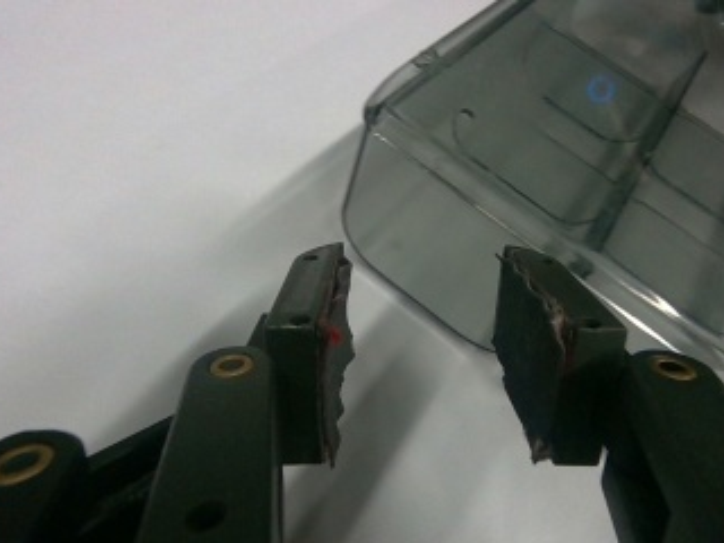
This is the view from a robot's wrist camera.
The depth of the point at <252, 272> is 135 millimetres.
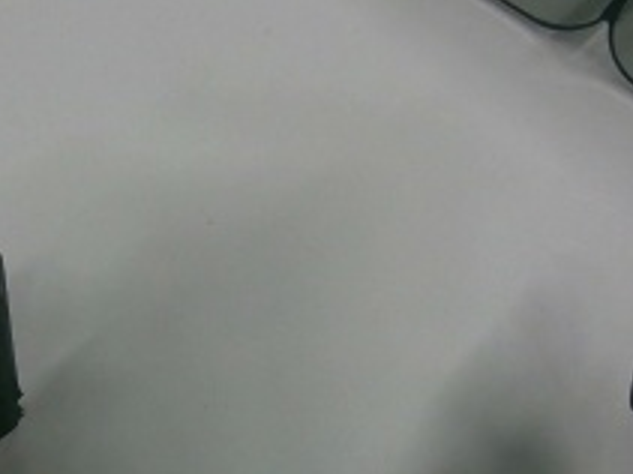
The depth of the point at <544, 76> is 160 millimetres.
